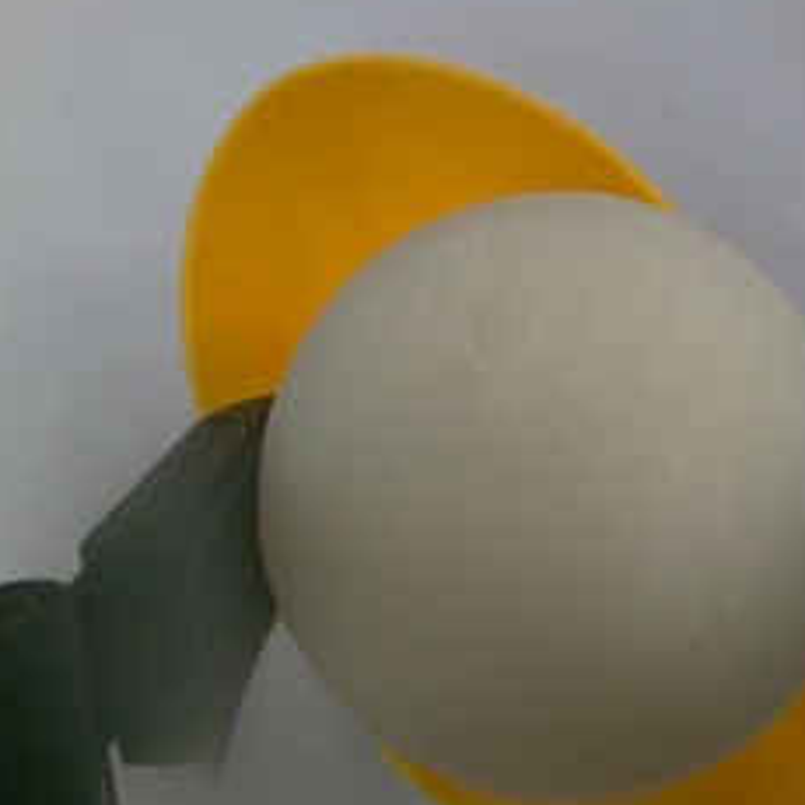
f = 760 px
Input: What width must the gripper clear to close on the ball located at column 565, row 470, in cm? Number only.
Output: 6.0
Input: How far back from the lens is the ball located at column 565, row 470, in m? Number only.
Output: 0.067
